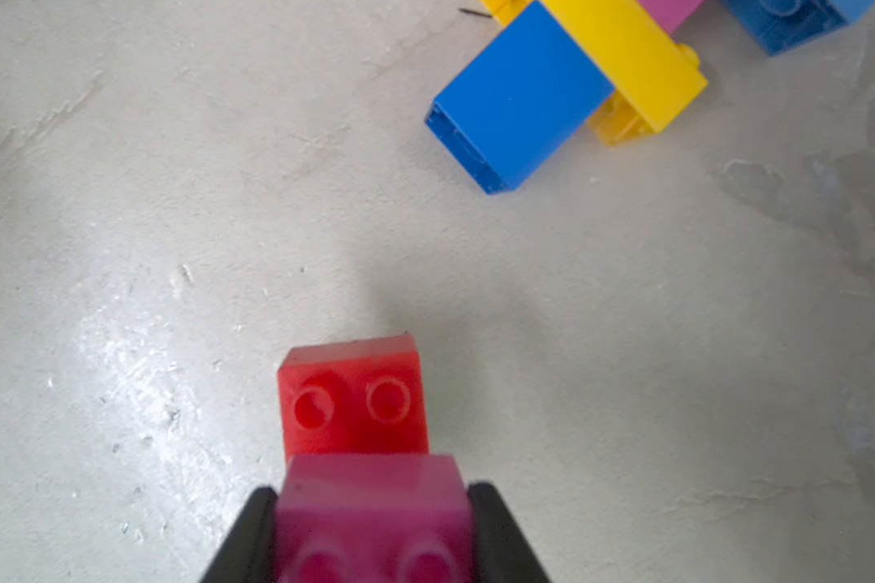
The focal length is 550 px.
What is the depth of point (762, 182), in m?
0.179
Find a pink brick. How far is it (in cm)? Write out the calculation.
Location: (371, 513)
Edge pixels: (277, 578), (472, 580)
Size in the image = √((472 - 277)² + (580 - 578)²) = 195 px
Real size ≈ 2.7 cm
Depth = focal length × real size / size in the image = 550 × 2.7 / 195 = 7.6 cm
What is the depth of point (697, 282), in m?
0.179
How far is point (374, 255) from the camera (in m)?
0.178
